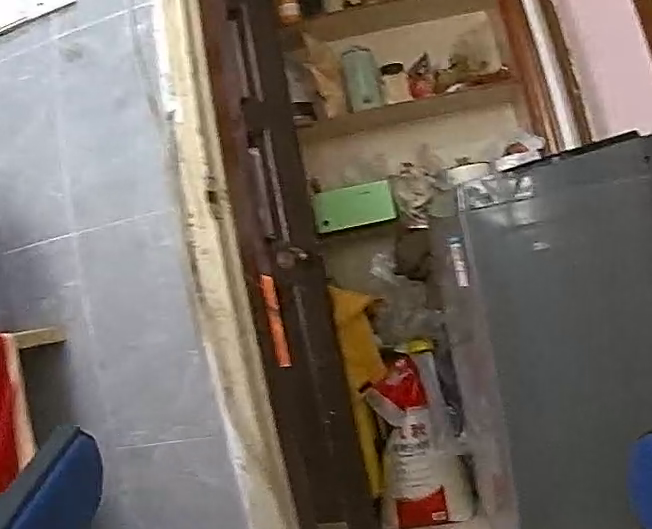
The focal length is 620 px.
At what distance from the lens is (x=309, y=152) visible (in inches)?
83.19

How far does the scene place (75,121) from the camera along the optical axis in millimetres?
799

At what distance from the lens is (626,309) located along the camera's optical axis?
1059mm

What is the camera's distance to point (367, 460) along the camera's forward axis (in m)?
1.669

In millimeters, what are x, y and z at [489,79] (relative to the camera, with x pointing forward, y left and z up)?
(1977, -553, 632)

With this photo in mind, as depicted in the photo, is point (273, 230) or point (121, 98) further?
point (273, 230)

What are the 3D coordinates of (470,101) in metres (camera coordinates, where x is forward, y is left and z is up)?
(2.037, -0.497, 0.566)

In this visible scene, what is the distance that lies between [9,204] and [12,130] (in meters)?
0.111

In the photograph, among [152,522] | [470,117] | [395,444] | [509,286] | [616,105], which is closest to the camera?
[152,522]

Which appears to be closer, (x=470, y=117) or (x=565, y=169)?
(x=565, y=169)

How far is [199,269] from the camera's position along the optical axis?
78.2 cm

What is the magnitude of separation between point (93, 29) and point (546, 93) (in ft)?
5.037

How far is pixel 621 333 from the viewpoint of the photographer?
105.8 centimetres

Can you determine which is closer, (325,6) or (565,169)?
(565,169)

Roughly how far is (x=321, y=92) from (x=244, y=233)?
1.319 m

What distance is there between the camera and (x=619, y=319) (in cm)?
105.9

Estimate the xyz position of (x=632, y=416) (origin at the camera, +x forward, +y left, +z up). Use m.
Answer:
(1.049, -0.585, -0.294)

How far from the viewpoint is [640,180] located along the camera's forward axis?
1.065m

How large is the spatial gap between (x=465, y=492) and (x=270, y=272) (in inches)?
32.12

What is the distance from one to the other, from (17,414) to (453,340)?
3.543ft

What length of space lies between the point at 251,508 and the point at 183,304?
0.283m

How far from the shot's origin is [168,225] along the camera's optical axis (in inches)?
30.69

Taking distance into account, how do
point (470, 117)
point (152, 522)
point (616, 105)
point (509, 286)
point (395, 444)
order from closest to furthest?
point (152, 522)
point (509, 286)
point (616, 105)
point (395, 444)
point (470, 117)
